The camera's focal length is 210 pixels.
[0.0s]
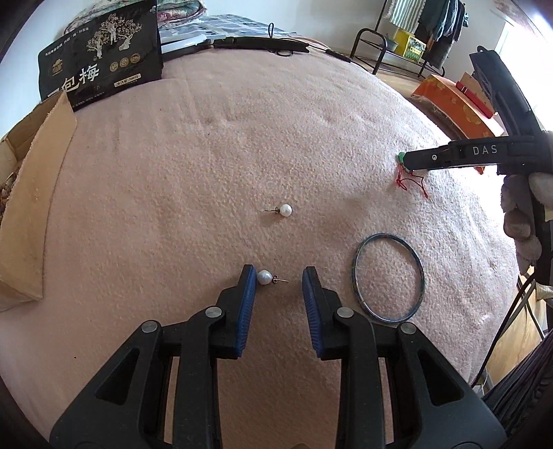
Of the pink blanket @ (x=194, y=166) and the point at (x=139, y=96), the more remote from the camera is the point at (x=139, y=96).
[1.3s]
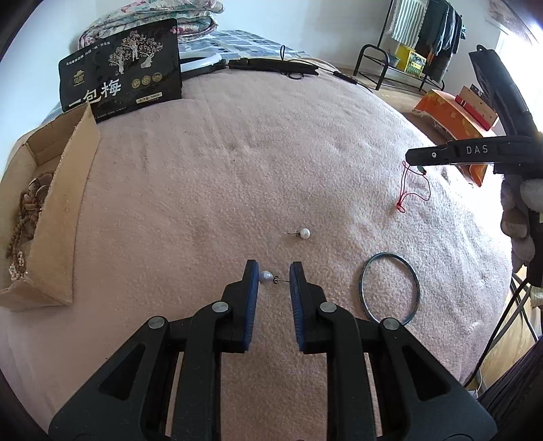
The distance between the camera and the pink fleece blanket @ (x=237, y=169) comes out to 21 centimetres.
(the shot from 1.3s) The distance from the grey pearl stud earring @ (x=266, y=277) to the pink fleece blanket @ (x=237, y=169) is 11 centimetres.
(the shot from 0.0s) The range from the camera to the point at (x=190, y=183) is 15 centimetres.
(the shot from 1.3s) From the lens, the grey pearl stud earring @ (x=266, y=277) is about 15 centimetres away.
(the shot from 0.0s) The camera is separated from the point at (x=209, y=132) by 19 centimetres.
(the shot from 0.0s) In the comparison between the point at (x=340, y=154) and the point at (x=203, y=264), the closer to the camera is the point at (x=203, y=264).
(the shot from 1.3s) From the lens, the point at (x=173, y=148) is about 22 centimetres away.
